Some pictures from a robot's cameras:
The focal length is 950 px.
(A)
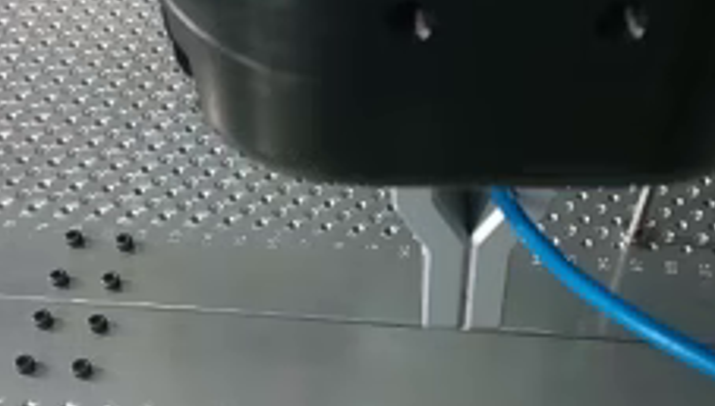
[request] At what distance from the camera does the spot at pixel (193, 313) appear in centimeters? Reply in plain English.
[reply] 54.3 cm.
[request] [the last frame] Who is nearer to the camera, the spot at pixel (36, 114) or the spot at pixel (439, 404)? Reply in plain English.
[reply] Looks like the spot at pixel (439, 404).
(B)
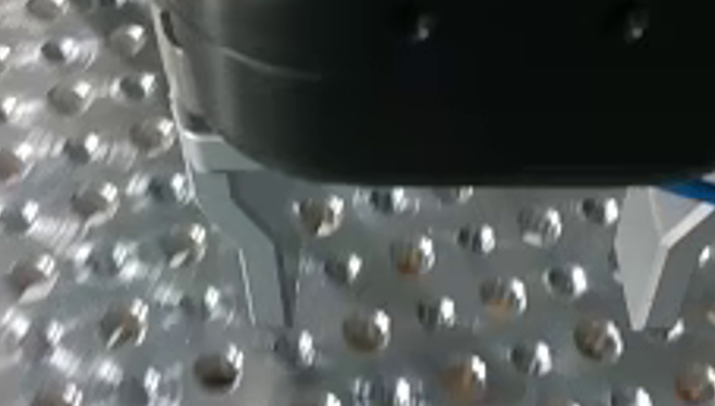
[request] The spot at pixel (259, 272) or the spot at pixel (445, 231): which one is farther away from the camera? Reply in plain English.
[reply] the spot at pixel (445, 231)
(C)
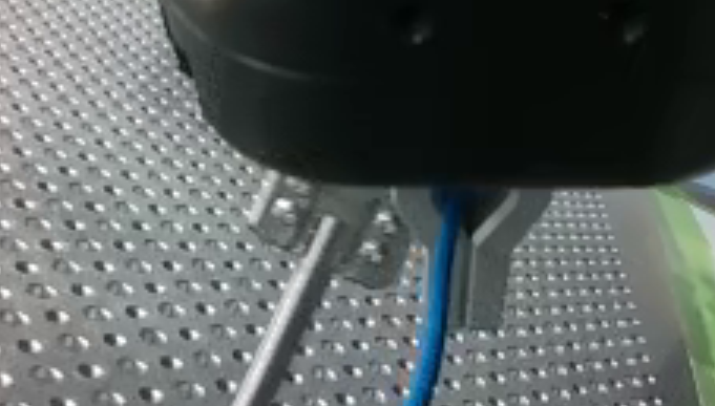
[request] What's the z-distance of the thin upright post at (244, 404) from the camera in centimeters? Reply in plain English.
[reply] The depth is 20.8 cm.
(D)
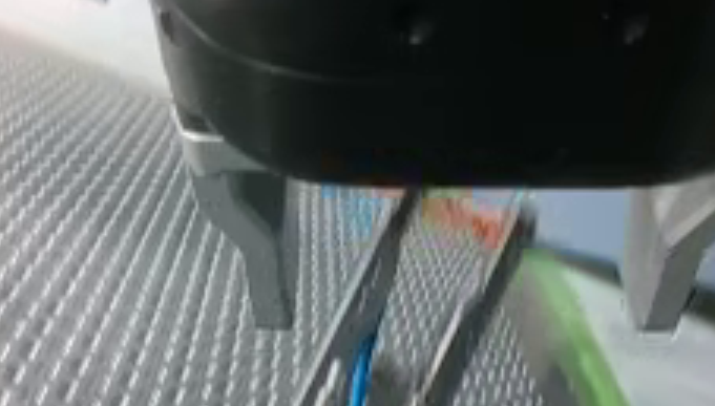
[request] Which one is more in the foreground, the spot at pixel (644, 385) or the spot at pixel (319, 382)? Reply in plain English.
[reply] The spot at pixel (319, 382) is nearer the lens.
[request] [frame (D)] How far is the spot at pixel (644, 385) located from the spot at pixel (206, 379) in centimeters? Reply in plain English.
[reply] ~35.4 cm
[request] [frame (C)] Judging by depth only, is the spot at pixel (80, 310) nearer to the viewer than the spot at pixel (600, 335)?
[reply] Yep
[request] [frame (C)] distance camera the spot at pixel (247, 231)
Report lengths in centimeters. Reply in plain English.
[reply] Around 42.6 cm.
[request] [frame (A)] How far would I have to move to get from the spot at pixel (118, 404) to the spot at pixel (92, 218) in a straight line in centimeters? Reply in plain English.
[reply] My estimate is 13.8 cm.
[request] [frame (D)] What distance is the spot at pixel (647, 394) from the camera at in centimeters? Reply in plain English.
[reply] The camera is 63.3 cm from the spot at pixel (647, 394).
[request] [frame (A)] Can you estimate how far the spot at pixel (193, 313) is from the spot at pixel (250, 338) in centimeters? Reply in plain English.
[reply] Around 3.8 cm.
